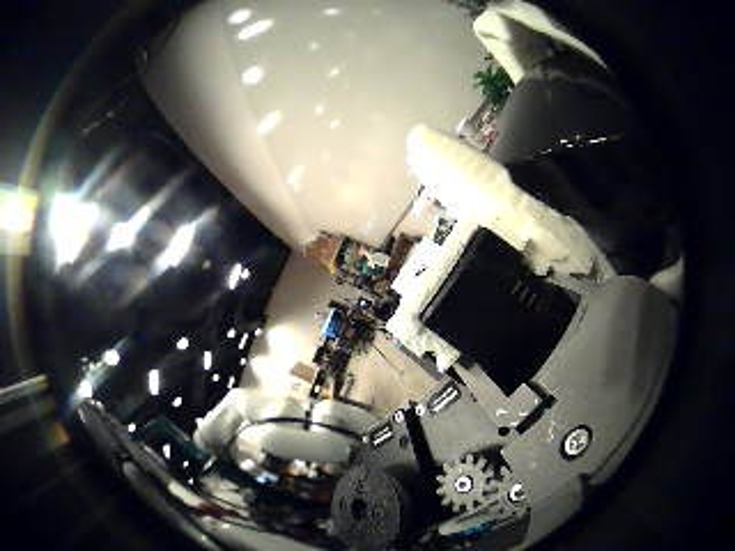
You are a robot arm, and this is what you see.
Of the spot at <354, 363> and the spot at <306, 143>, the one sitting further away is the spot at <354, 363>.
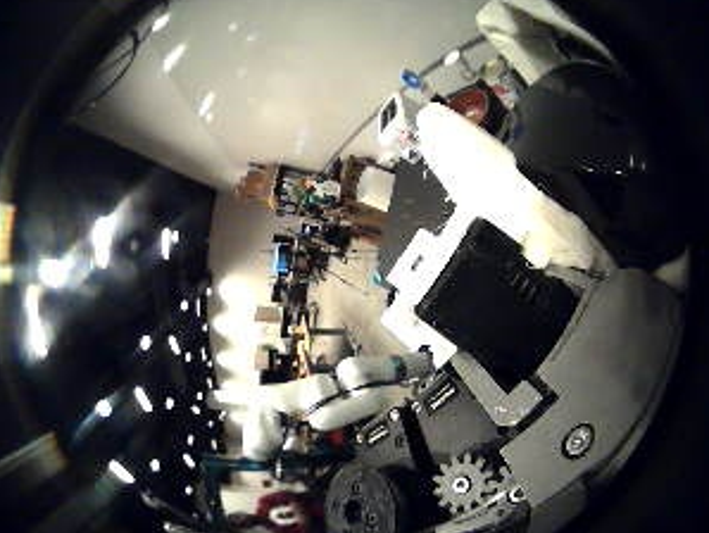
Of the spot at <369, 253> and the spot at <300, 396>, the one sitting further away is the spot at <369, 253>.
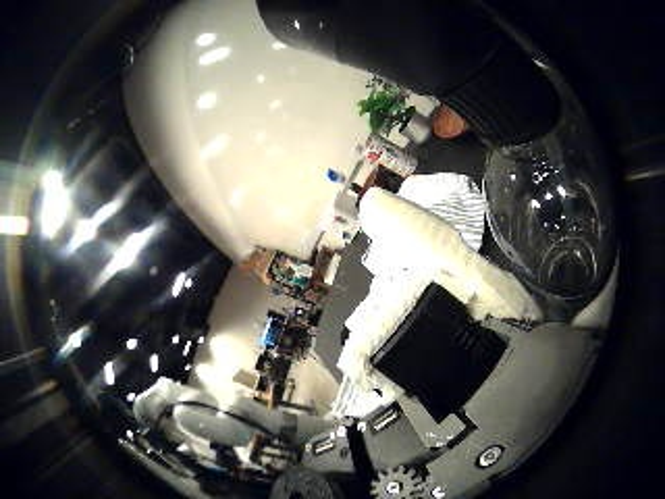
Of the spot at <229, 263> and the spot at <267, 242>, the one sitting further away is the spot at <229, 263>.
